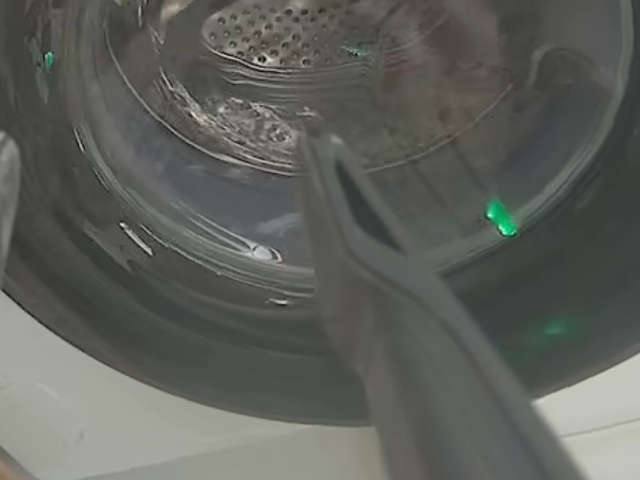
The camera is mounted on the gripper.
### Tell me the distance between the camera and the surface at [215, 195]. In inches, please.
19.4 inches

### Is the camera closer to the surface at [41, 398] than to the surface at [469, 248]?
no

### Nearer to camera: the surface at [528, 81], or the surface at [287, 356]?
the surface at [528, 81]

